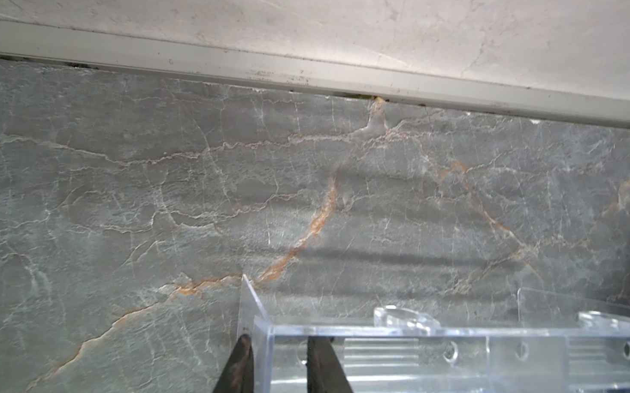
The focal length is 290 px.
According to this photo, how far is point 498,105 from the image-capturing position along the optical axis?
0.245m

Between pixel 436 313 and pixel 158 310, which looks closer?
pixel 158 310

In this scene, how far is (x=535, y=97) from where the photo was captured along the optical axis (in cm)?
25.8

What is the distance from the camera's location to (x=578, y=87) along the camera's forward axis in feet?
0.891

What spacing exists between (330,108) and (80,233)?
0.535ft

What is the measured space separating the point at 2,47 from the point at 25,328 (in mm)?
141

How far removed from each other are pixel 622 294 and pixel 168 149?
0.355 meters

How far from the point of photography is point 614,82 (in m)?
0.272

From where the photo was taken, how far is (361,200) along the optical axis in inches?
7.69

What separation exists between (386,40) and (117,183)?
7.40 inches

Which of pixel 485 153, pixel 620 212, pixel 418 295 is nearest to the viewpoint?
pixel 418 295

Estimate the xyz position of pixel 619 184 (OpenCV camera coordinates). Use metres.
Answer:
(0.253, -0.010, 0.273)

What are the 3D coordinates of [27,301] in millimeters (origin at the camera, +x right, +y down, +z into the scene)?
(-145, 50, 131)

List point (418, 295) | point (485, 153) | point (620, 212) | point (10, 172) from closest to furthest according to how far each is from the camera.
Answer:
point (10, 172) < point (418, 295) < point (485, 153) < point (620, 212)

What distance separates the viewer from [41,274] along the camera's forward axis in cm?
13.4

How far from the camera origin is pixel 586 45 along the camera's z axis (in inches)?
8.70

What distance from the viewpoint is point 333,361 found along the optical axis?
0.079 metres

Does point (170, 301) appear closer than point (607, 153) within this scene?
Yes

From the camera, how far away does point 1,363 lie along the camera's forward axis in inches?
4.95

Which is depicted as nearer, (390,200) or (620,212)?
(390,200)

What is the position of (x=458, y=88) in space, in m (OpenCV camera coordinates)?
(0.108, -0.078, 0.234)

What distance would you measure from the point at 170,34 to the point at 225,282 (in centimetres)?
14.3

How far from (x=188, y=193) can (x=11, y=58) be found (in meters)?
0.118
